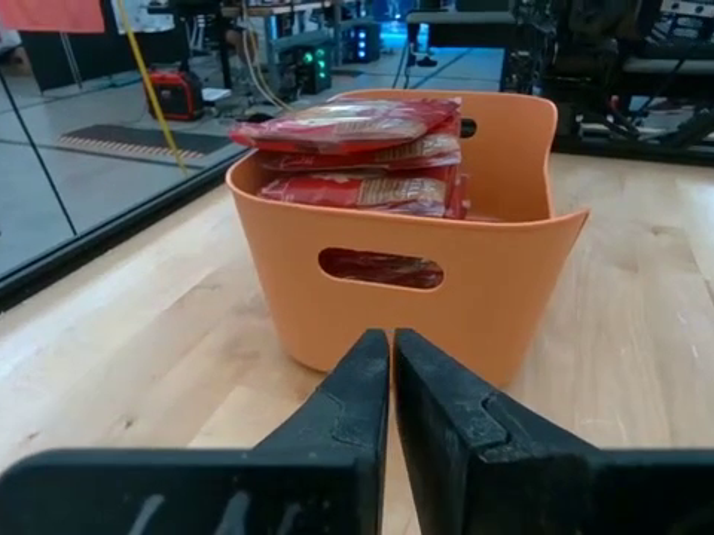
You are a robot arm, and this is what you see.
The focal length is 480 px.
Comparing point (229,40) with point (478,180), the nearer to the camera is point (478,180).
Point (204,91) appears at a camera distance of 168.9 in.
Along the camera's viewing axis, point (600,55) is 23.7 in out.
The scene depth at point (225,406) is 10.7 in.
Relative to the camera, point (183,152) sits at a depth of 129.0 in.
The camera's distance to point (109,401) comes out to 10.9 in.
